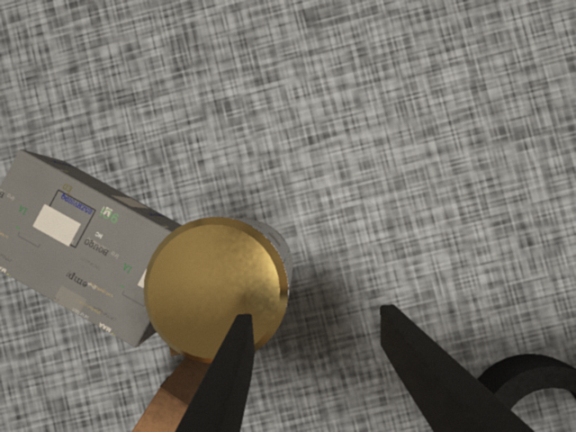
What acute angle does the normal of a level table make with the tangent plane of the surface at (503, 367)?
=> about 0°
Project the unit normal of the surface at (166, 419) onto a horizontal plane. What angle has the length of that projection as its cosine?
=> about 90°
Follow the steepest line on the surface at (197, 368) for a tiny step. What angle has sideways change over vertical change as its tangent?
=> about 0°
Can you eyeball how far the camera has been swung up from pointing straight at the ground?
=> about 3°
